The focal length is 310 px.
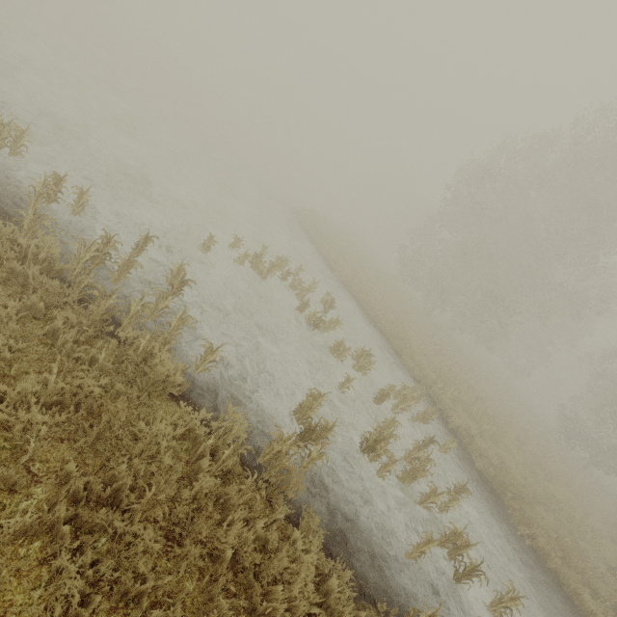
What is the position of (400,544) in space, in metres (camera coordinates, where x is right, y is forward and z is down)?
(1.72, 5.77, 4.41)

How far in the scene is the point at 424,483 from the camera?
805cm

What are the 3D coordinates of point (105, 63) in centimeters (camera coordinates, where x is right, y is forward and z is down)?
(-1303, 1981, -1576)

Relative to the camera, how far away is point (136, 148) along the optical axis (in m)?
12.2

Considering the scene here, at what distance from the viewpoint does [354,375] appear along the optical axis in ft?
33.2

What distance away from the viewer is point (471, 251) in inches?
891

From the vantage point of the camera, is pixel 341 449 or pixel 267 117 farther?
pixel 267 117

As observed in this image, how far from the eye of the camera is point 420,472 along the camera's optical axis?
6.96m

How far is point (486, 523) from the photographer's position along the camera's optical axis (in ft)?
28.1

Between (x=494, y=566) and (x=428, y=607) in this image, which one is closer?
(x=428, y=607)

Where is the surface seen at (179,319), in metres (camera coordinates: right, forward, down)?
(-2.16, 5.17, 0.19)

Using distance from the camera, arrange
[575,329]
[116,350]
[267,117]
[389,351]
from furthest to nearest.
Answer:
[267,117], [575,329], [389,351], [116,350]

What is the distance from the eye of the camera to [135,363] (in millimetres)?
4371

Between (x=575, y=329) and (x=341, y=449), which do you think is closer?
(x=341, y=449)

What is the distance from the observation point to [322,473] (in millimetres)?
5699

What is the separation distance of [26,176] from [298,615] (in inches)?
339

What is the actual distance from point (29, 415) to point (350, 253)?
23.1 m

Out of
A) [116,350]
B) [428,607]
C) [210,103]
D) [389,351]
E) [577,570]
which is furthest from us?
[210,103]

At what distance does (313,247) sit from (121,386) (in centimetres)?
1677

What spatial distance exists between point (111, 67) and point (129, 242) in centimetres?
2126

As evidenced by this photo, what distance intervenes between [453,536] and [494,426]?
37.9 feet

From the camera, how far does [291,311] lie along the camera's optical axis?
34.9 ft
